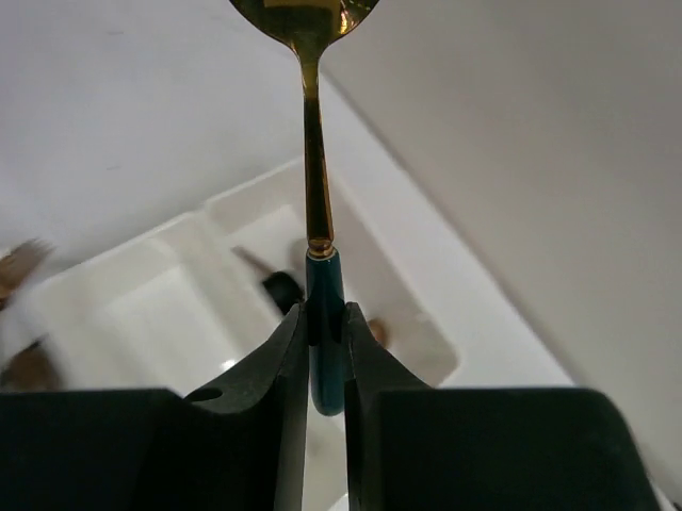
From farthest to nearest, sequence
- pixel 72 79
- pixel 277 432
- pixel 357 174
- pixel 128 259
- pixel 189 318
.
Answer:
pixel 357 174 > pixel 72 79 > pixel 189 318 > pixel 128 259 > pixel 277 432

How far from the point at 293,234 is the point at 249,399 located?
1.387 ft

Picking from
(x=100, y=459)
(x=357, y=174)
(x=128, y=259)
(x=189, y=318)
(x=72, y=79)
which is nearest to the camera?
(x=100, y=459)

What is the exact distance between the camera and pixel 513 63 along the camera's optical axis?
1.351ft

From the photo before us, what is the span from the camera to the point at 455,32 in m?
0.434

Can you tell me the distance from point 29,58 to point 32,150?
11.1cm

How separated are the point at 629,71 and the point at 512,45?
10.6 cm

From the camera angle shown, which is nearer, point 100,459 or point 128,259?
point 100,459

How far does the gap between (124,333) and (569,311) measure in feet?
1.690

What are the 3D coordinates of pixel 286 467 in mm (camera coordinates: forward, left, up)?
(79, 11, -40)

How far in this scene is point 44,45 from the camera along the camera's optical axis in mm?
448

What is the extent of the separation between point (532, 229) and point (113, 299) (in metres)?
0.462

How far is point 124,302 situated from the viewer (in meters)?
0.392

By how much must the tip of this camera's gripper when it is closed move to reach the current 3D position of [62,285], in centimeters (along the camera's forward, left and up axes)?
(15.8, 20.1, -0.1)

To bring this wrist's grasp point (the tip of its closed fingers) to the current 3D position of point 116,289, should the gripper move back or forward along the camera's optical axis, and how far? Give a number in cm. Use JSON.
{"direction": "forward", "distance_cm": 21.8}

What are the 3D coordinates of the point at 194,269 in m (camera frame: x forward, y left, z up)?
(0.420, 0.148, -0.011)

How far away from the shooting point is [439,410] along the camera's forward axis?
3.2cm

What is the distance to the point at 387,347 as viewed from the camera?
484 millimetres

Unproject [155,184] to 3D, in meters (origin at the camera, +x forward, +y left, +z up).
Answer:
(0.447, 0.200, 0.079)

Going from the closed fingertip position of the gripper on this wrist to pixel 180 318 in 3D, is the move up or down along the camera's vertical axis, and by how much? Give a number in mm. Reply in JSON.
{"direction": "down", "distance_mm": 39}

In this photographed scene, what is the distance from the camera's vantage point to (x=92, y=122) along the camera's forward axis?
441 mm

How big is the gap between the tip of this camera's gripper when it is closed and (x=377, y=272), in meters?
0.302

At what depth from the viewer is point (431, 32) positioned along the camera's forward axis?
45.2 centimetres

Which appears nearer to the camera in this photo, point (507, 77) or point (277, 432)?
point (277, 432)

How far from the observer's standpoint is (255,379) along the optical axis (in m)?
0.082

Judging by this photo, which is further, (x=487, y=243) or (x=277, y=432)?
(x=487, y=243)

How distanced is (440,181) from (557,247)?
0.549ft
